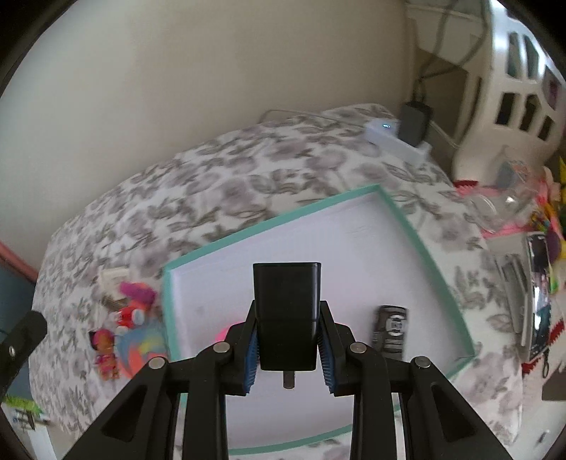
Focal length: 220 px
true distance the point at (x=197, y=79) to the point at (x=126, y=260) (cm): 39
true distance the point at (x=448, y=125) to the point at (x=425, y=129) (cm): 14
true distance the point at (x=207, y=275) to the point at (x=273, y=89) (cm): 41
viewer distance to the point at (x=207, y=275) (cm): 26
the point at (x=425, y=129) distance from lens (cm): 24
